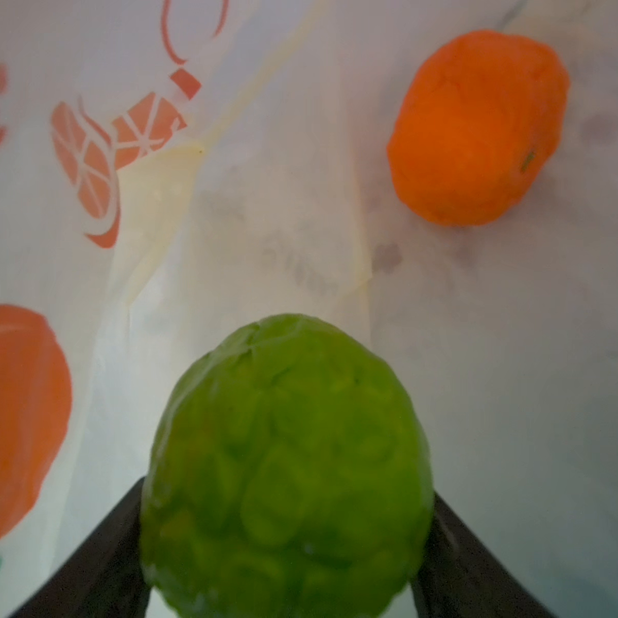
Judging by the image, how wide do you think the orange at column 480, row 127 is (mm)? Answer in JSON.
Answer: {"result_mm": 61}
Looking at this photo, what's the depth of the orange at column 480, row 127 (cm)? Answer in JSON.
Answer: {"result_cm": 12.6}
